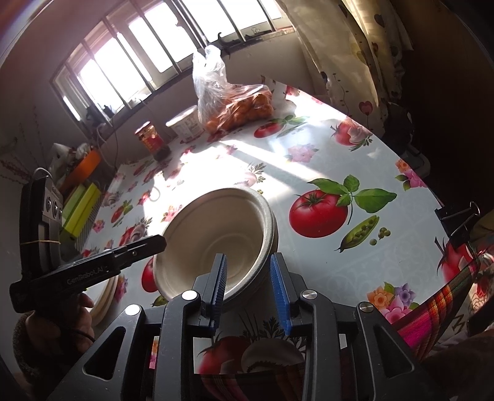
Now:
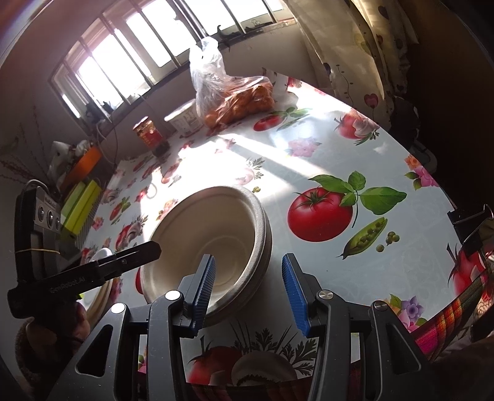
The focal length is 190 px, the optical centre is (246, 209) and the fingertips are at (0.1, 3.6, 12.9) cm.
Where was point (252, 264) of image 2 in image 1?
[261, 259]
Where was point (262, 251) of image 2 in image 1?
[270, 246]
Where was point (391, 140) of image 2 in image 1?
[383, 146]
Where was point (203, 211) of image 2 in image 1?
[211, 212]
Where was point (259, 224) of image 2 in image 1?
[267, 221]
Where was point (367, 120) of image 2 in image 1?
[361, 128]
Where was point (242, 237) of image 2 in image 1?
[250, 235]
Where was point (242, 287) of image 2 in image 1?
[251, 280]
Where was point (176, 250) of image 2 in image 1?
[186, 248]
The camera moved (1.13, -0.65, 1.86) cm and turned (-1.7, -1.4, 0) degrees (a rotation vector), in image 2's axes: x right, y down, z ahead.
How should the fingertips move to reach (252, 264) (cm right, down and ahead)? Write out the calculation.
In image 1: (261, 259)
Lens distortion: small
Without the rotation = (261, 259) rotated by (1.7, 1.4, 0) degrees = (266, 253)
Disparity in x = 266 - 252 = 14 px
Pixels from centre = 266 - 246 = 20 px
Depth = (focal length · move right - pixels from centre · move ahead) / disparity = (190 · 1.13 - 20 · 1.86) / 14 = (214.7 - 37.2) / 14 = 177.5 / 14 = 12.7 cm
Right of the camera = (x - centre x) · depth / focal length = (252 - 246) · 12.7 / 190 = 0.4 cm
Down from the camera = (y - centre y) · depth / focal length = (264 - 209) · 12.7 / 190 = 3.7 cm
Offset = (right, down, depth) - fingertips = (0.4, 3.7, 12.7) - (0.1, 3.6, 12.9) = (0.3, 0.1, -0.2) cm
Between the fingers? yes
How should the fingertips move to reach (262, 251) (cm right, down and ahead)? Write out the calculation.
In image 1: (270, 246)
Lens distortion: small
Without the rotation = (270, 246) rotated by (1.7, 1.4, 0) degrees = (275, 240)
Disparity in x = 275 - 262 = 13 px
Pixels from centre = 275 - 246 = 29 px
Depth = (focal length · move right - pixels from centre · move ahead) / disparity = (190 · 1.13 - 29 · 1.86) / 13 = (214.7 - 53.94) / 13 = 160.76 / 13 = 12.4 cm
Right of the camera = (x - centre x) · depth / focal length = (262 - 246) · 12.4 / 190 = 1.0 cm
Down from the camera = (y - centre y) · depth / focal length = (251 - 209) · 12.4 / 190 = 2.7 cm
Offset = (right, down, depth) - fingertips = (1.0, 2.7, 12.4) - (0.1, 3.6, 12.9) = (0.9, -0.9, -0.5) cm
Between the fingers? yes
